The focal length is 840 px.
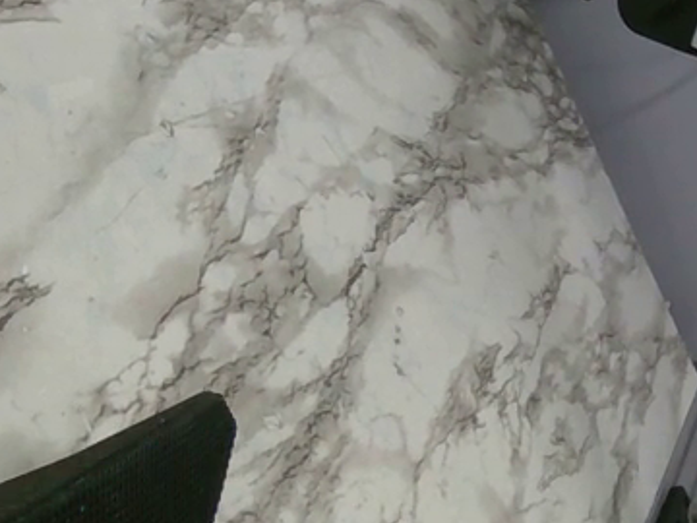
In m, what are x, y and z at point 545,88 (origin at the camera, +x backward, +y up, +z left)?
(-0.732, 0.153, -0.174)

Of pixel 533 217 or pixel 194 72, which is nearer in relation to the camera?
pixel 194 72

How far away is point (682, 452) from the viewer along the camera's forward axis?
72.6 centimetres

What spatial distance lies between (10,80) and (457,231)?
0.291 m

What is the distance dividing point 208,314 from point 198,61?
0.132 meters

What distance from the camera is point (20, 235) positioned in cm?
34.8

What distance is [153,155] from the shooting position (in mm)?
405

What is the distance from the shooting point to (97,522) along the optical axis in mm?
107

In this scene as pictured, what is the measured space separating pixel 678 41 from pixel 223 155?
323 millimetres

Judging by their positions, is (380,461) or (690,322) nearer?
(380,461)

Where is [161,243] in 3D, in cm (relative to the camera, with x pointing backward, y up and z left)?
(-39.3, 0.7, 8.0)

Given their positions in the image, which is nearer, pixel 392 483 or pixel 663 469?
pixel 392 483

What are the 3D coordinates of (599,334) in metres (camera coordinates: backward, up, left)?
(-0.674, -0.060, -0.208)

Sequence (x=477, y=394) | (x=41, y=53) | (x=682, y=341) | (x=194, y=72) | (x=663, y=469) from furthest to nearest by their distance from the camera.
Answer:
(x=682, y=341) > (x=663, y=469) > (x=477, y=394) > (x=194, y=72) > (x=41, y=53)

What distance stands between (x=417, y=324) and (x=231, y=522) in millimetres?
177

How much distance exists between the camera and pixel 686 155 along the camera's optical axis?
0.773 metres

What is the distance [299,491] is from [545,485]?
0.717 ft

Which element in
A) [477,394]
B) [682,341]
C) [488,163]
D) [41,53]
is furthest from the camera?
[682,341]

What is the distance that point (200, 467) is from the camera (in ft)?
0.465

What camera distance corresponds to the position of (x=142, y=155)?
0.400 metres

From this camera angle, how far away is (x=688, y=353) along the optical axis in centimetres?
85.6

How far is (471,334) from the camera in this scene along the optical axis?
541 mm

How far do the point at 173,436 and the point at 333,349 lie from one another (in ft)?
1.053
